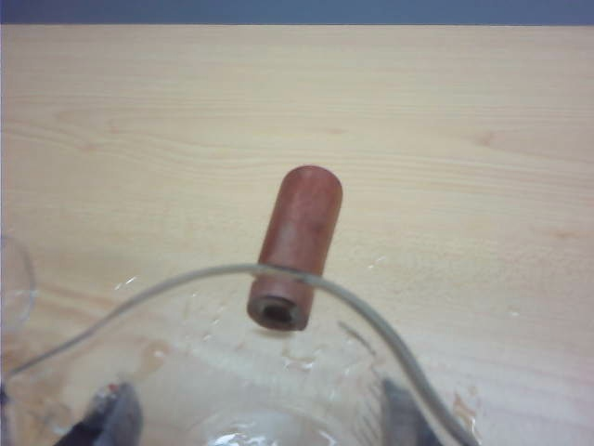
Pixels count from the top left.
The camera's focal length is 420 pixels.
1. Say the depth of the surface at x=216, y=158. [cm] Number only.
26.9
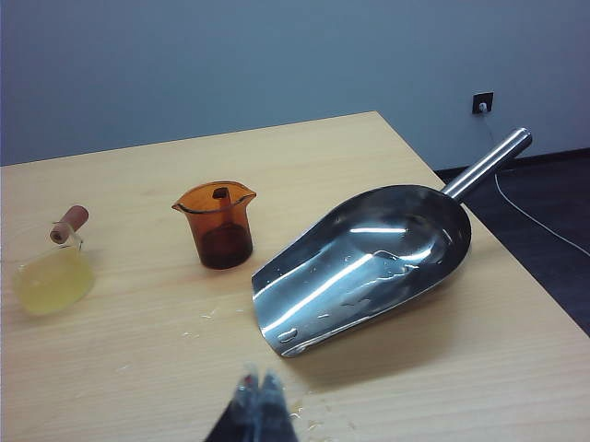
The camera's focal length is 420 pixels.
2. Say the depth of the scoop @ x=369, y=259. [cm] Number only.
32.7
